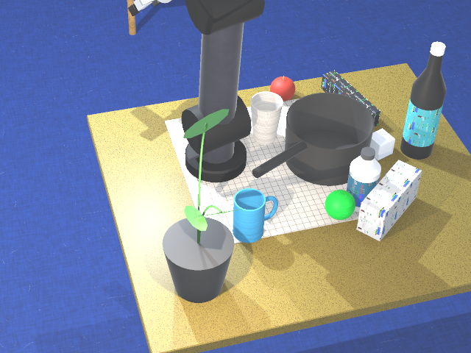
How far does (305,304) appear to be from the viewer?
6.077ft

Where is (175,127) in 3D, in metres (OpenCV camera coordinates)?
(-0.146, -0.119, 2.231)

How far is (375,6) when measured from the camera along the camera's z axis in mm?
3962

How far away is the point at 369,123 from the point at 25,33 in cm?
206.4

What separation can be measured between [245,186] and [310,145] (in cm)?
18.2

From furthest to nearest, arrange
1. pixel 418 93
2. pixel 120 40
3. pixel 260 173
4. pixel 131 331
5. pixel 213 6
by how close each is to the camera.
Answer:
pixel 120 40 → pixel 131 331 → pixel 418 93 → pixel 260 173 → pixel 213 6

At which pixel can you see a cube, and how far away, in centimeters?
[382,143], 214.0 centimeters

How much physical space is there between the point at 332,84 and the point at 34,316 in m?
1.137

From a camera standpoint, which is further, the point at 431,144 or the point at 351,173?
the point at 431,144

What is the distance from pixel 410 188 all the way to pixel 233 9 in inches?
22.36

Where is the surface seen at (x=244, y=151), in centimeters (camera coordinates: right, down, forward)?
(2.1, -5.7, 212.2)

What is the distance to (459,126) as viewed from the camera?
11.154ft

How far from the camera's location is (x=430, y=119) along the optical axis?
6.849 feet

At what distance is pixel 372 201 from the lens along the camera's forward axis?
6.389 feet

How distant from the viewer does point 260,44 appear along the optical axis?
3.739m

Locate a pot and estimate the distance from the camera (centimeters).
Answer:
(323, 130), 223.1 centimeters

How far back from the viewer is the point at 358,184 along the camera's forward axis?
198.6 centimetres

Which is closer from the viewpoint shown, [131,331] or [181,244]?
[181,244]

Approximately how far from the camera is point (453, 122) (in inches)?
134.41
